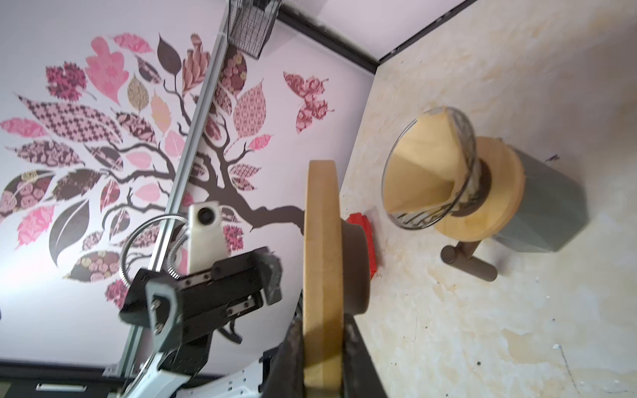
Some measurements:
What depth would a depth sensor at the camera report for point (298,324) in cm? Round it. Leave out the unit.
9
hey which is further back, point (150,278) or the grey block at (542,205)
point (150,278)
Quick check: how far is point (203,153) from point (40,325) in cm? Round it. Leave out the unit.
55
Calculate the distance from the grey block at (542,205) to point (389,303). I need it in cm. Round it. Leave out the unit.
30
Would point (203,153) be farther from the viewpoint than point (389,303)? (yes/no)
yes
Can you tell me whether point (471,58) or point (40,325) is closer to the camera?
point (471,58)
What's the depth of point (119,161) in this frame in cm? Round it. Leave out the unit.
65
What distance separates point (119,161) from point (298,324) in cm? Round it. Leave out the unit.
76
